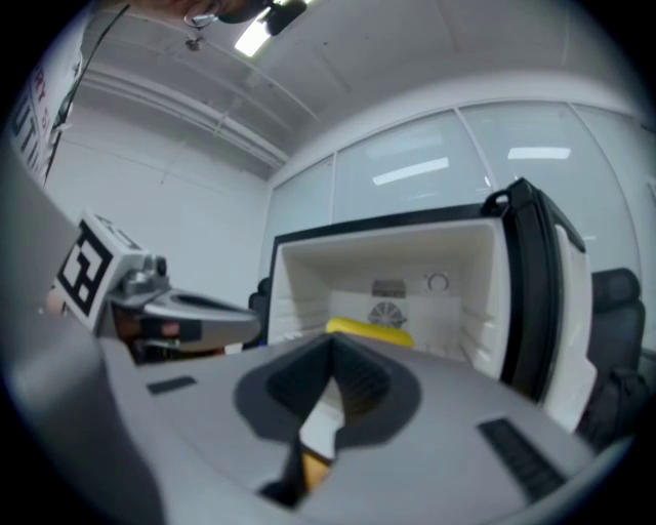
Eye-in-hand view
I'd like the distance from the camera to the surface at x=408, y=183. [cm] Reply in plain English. The depth of the surface at x=408, y=183 is 85.6 centimeters.
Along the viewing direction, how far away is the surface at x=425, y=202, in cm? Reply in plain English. Relative to the camera, the surface at x=425, y=202 sits at a depth of 77.4 centimeters.
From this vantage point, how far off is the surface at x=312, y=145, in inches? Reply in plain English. The camera is separated from the surface at x=312, y=145 by 64.3 inches.
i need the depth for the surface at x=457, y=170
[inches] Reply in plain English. The depth of the surface at x=457, y=170 is 26.2 inches.
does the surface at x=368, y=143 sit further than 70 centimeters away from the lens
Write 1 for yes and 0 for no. 1
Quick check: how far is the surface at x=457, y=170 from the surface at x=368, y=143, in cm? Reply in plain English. The distance of the surface at x=457, y=170 from the surface at x=368, y=143 is about 77.7 centimeters.
